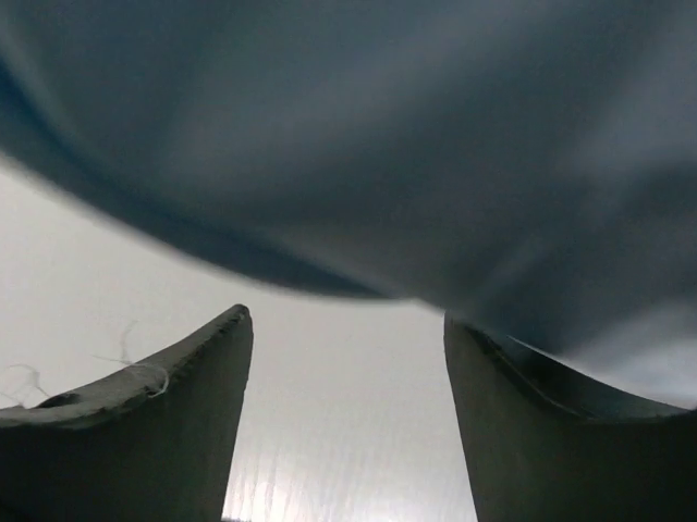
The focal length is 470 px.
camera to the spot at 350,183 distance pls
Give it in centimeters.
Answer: about 14.9 cm
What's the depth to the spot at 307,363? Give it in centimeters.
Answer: about 20.8 cm
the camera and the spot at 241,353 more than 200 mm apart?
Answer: no
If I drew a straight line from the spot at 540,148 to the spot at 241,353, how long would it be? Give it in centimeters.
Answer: about 10.7 cm
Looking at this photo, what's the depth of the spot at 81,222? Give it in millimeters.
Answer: about 199 mm
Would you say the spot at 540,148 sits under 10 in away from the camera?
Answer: yes
